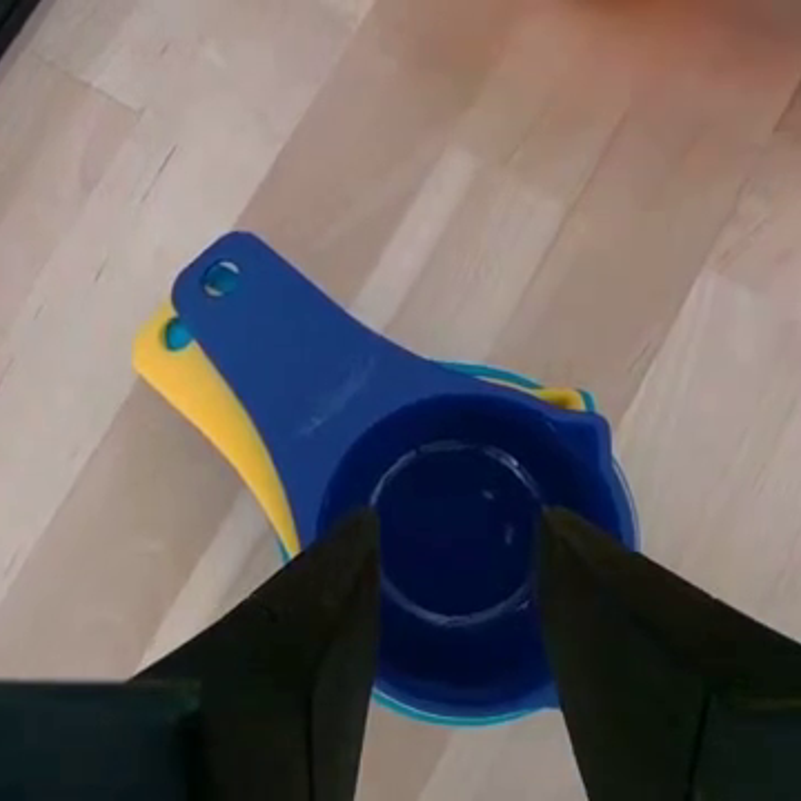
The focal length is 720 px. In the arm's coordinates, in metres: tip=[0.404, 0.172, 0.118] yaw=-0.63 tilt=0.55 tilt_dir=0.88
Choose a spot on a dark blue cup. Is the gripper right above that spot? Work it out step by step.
Dark blue cup: pixel (403, 481)
Going straight down, the gripper lands at: (418, 542)
Offset right in the image ≈ -0.003 m
Offset up in the image ≈ 0.015 m
Image right, in the arm's axes = (cos(yaw), sin(yaw)) = (cos(-0.63), sin(-0.63)) = (0.808, -0.589)
Image up, in the arm's axes = (-sin(yaw), cos(yaw)) = (0.589, 0.808)
Move = offset right × image right + offset up × image up = -0.003 × (0.808, -0.589) + 0.015 × (0.589, 0.808) = (0.006, 0.014) m
New position = tip + move = (0.404, 0.172) + (0.006, 0.014) = (0.410, 0.186) m
Length of the move = √(0.006² + 0.014²) = 0.015 m
Lined up (within 0.02 m)? 0.015 < 0.02, so yes
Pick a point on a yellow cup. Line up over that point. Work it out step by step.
Yellow cup: pixel (203, 401)
Going straight down, the gripper lands at: (418, 542)
Offset right in the image ≈ -0.054 m
Offset up in the image ≈ 0.035 m
Image right, in the arm's axes = (cos(yaw), sin(yaw)) = (cos(-0.63), sin(-0.63)) = (0.808, -0.589)
Image up, in the arm's axes = (-sin(yaw), cos(yaw)) = (0.589, 0.808)
Move = offset right × image right + offset up × image up = -0.054 × (0.808, -0.589) + 0.035 × (0.589, 0.808) = (-0.023, 0.060) m
New position = tip + move = (0.404, 0.172) + (-0.023, 0.060) = (0.381, 0.232) m
Length of the move = √((-0.023)² + 0.060²) = 0.064 m
Already lined up (within 0.02 m)? 0.064 ≥ 0.02, so no
